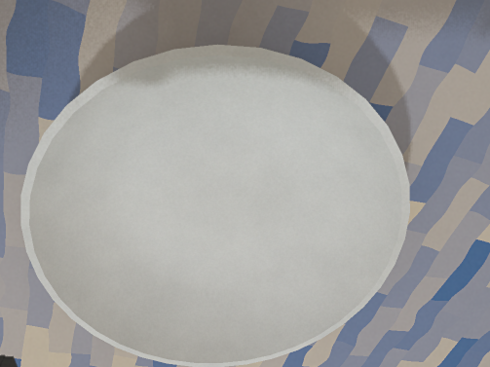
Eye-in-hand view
### What's the distance from the claw tips to the bowl at pixel x=215, y=205?
A: 11.5 cm
B: 2.9 cm
C: 7.2 cm
D: 4.6 cm
A

### Distance of point x=350, y=145 from the gripper fingertips?
A: 18.8 cm
B: 10.5 cm
B

